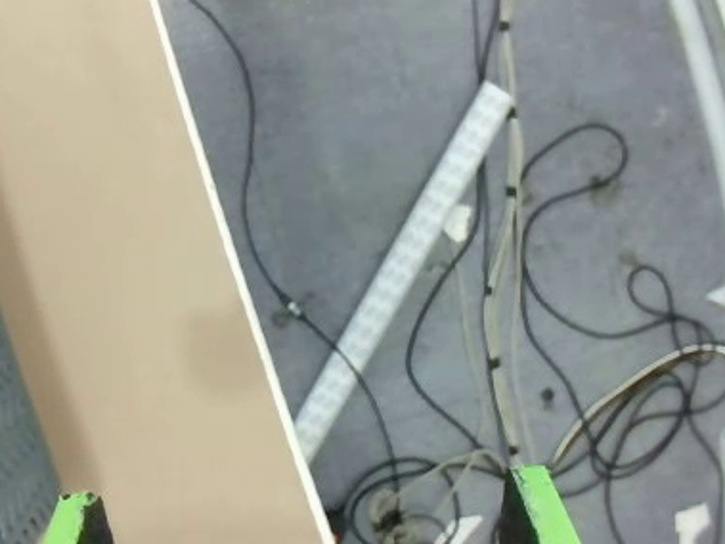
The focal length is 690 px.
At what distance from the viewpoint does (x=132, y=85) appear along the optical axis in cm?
31.5

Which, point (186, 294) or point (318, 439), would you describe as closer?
point (186, 294)

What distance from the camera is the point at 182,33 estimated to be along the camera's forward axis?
1.170 meters

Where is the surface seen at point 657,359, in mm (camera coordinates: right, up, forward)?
(589, -166, 1303)

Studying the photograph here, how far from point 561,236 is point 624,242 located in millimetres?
134

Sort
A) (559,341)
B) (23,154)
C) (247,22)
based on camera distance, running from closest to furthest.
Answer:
1. (23,154)
2. (247,22)
3. (559,341)

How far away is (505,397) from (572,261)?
0.284 meters

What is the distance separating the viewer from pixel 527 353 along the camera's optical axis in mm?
1273

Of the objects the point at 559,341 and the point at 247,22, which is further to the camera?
the point at 559,341

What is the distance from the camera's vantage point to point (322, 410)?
48.34 inches

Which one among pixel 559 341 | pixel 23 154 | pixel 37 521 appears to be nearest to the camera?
pixel 37 521

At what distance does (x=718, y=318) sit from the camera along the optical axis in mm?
1313

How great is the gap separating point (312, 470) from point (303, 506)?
36.85 inches

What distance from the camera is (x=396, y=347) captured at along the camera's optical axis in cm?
124.5

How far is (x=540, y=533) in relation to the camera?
0.103 metres

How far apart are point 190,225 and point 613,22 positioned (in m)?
1.191

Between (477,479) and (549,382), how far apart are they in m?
0.231

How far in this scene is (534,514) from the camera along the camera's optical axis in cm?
10.9

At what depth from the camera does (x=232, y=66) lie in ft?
3.885

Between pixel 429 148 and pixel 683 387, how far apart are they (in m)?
0.706

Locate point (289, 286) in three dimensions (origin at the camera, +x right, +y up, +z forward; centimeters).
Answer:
(-12.7, -2.4, 121.6)

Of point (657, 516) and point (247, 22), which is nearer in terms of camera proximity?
point (247, 22)

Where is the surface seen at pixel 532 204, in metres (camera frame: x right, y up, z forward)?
(0.313, 0.127, 1.258)
